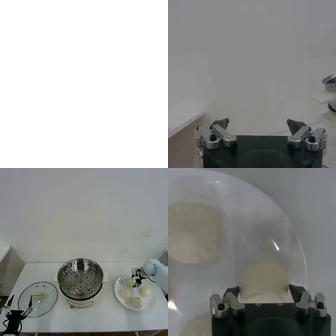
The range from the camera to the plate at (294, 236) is 23.0 cm.
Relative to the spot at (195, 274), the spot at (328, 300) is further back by 6.4 cm.
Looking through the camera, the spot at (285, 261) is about 23.9 cm away.
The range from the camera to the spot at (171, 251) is 20.5 cm.
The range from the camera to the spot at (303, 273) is 24.1 cm.
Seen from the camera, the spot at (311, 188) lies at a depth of 26.4 cm.
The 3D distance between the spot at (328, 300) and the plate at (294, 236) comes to 15.1 cm.
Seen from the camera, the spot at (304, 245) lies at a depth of 26.3 cm.
